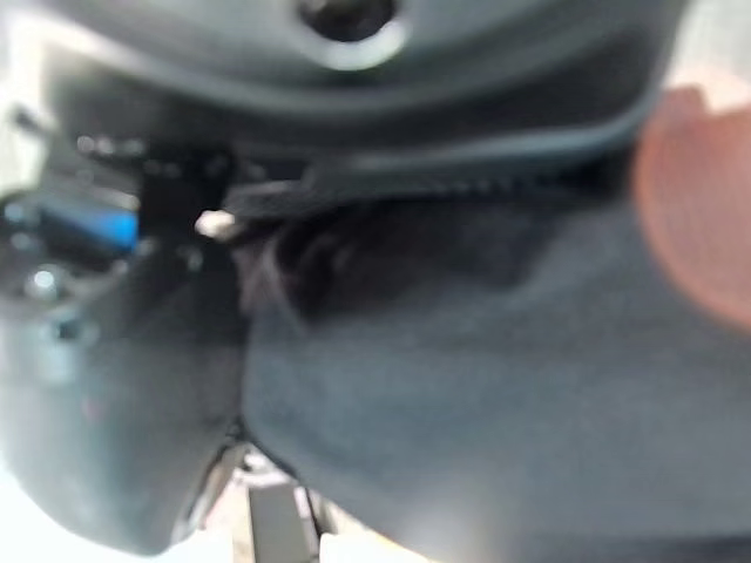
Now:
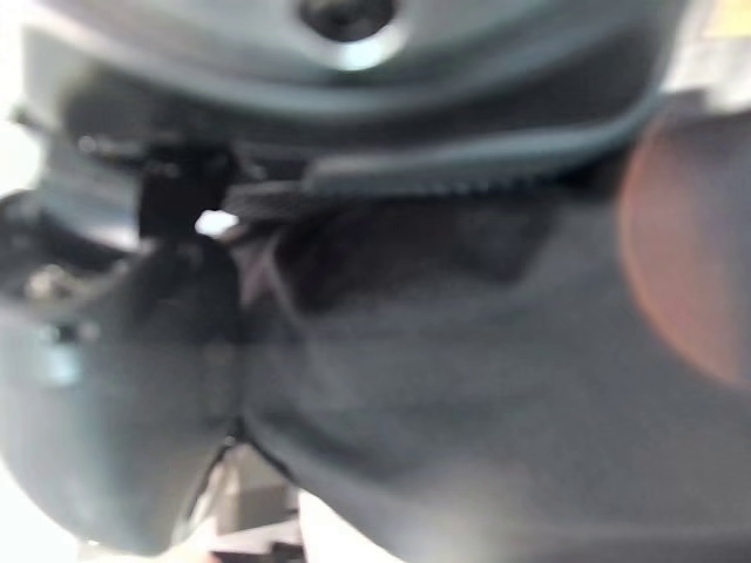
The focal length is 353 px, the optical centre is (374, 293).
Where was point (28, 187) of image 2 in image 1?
on the gripper
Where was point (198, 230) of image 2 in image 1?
on the gripper
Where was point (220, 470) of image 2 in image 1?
on the gripper
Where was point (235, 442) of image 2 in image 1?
on the gripper
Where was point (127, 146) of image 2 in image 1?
on the gripper
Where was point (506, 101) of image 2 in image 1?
on the gripper
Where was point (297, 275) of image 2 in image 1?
moved
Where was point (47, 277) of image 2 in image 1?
on the gripper
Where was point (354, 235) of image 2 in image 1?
moved
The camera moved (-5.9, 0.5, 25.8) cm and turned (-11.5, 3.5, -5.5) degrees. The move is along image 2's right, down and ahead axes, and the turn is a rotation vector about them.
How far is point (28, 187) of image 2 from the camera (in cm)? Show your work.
Same point in image 1: it moves with the camera, so can't triangulate
Depth ≈ 6.0 cm
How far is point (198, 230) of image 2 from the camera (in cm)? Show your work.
Same point in image 1: it moves with the camera, so can't triangulate
Depth ≈ 7.0 cm
